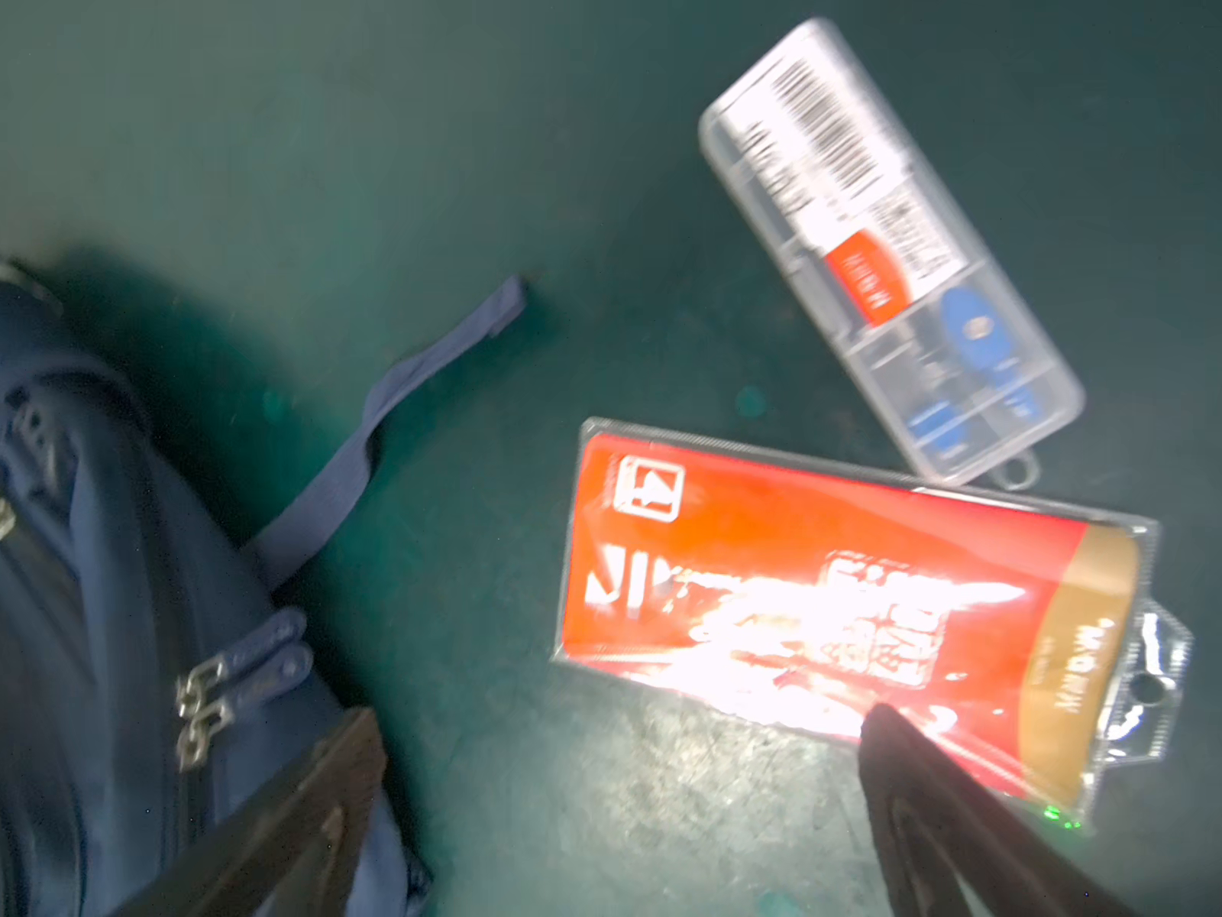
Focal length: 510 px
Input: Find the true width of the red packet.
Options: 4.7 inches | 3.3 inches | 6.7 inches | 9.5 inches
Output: 3.3 inches
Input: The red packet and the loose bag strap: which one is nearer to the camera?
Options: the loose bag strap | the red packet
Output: the red packet
